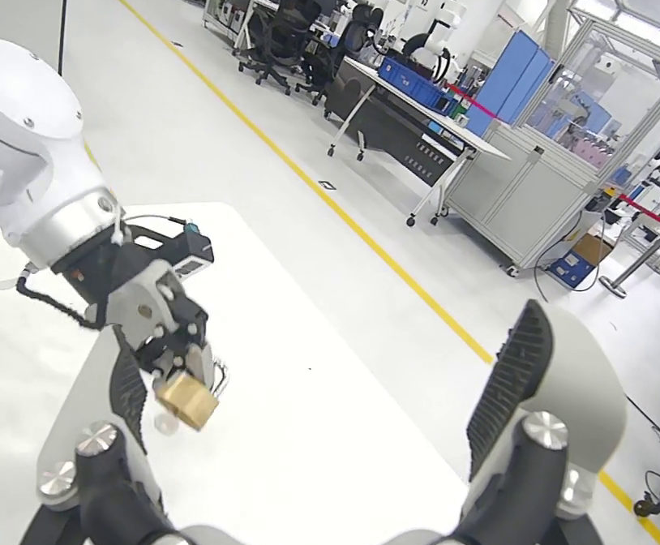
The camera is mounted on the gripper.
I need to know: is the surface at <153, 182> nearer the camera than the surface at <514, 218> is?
Yes

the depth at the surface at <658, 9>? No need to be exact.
2.9 metres

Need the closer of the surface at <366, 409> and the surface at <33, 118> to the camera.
The surface at <33, 118>

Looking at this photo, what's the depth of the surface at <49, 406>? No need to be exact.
0.4 metres

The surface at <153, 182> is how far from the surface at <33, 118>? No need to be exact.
2.3 metres

